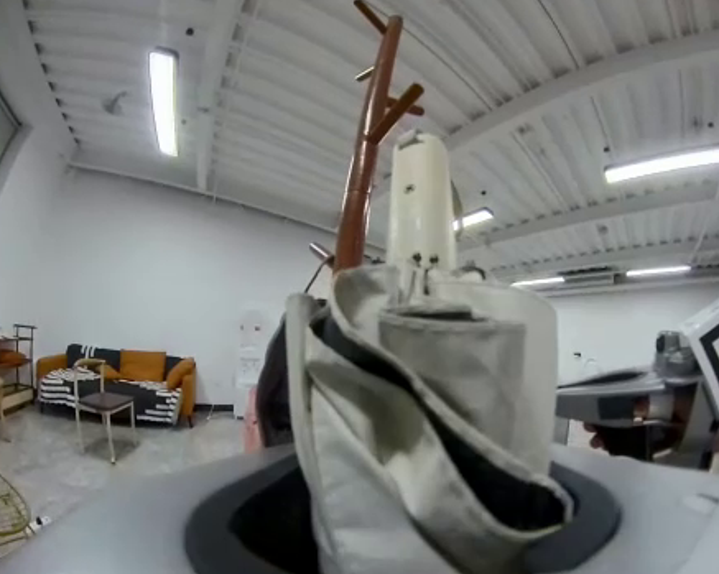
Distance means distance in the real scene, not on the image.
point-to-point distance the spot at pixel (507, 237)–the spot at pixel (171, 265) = 4.4 m.
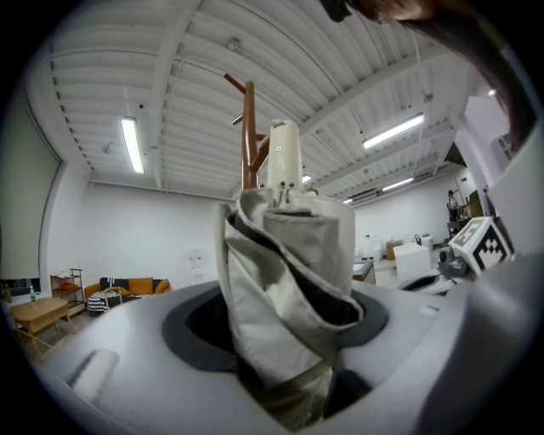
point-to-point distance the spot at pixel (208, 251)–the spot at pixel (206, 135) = 2.5 m.
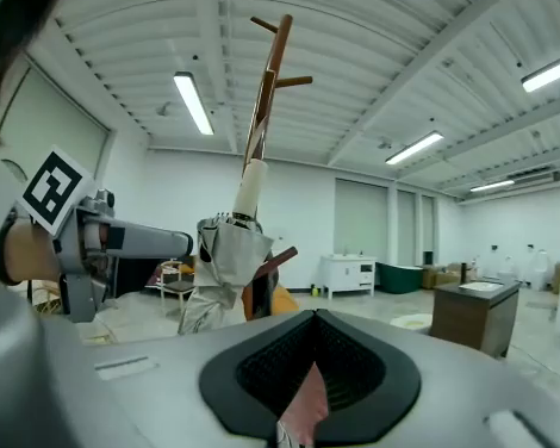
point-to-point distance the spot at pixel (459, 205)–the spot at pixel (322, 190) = 4.2 m.
